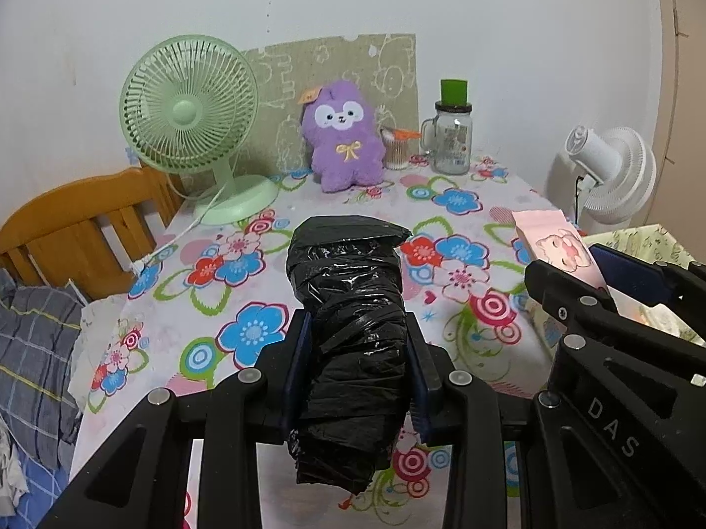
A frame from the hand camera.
Starting at the green desk fan at column 189, row 100 in the picture, would you move down or up to reach the pink card at column 551, row 241?
[1] down
[2] up
1
To be placed on the pink card at column 551, row 241, does the purple plush toy at column 338, row 124 have to go down or up in the frame?
[1] down
[2] up
1
The green desk fan at column 189, row 100 is the target. Which way does the pink card at column 551, row 241 have to move in the image to reach it, right or left?
[1] right
[2] left
2
Is the purple plush toy at column 338, row 124 slimmer than 0.07 m?
[1] No
[2] Yes
1
Judging by depth from the camera, is the purple plush toy at column 338, row 124 closer or farther than the pink card at column 551, row 241?
[1] closer
[2] farther
2
If the robot picked up the green desk fan at column 189, row 100, which horizontal direction would it need to carry it to reach the purple plush toy at column 338, row 124?
[1] left
[2] right
2
